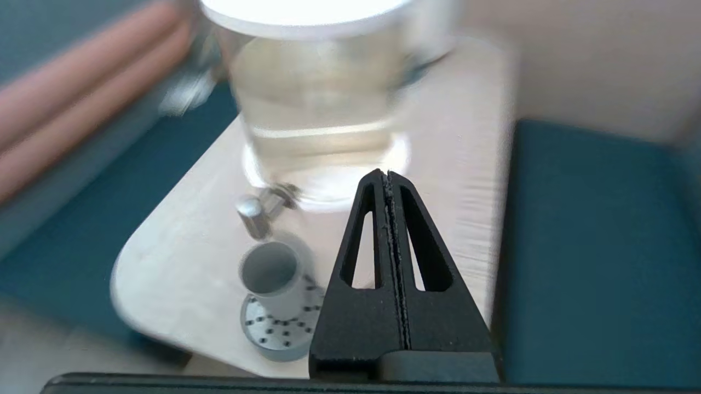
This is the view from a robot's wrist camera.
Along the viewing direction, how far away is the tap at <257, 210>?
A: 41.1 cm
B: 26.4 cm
A
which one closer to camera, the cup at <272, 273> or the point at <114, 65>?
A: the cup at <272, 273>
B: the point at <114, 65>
A
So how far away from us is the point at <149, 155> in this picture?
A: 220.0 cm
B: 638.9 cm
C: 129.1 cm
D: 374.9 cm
C
